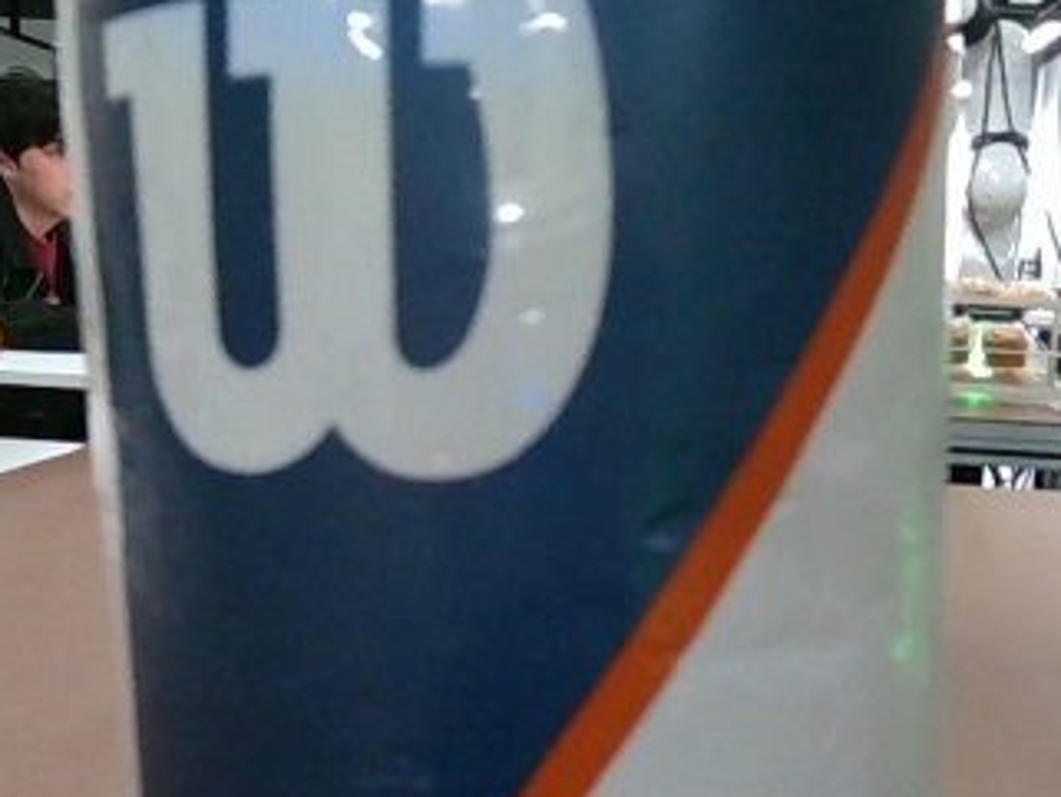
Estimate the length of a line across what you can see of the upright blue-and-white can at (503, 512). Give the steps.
Actual size ≈ 6.1 cm
Opposite edges: (110, 512), (937, 512)
Size in pixels = 937 − 110 = 827 px
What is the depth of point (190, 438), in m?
0.086
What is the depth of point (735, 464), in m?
0.084
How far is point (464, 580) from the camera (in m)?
0.082
